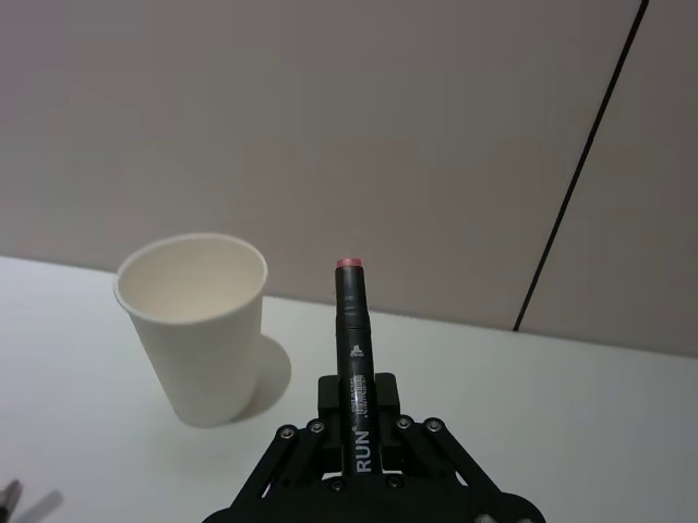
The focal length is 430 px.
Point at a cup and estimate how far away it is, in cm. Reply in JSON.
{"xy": [202, 339], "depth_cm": 23.7}
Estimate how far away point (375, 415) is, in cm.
15.3
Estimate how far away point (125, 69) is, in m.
0.31
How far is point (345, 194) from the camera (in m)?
0.34
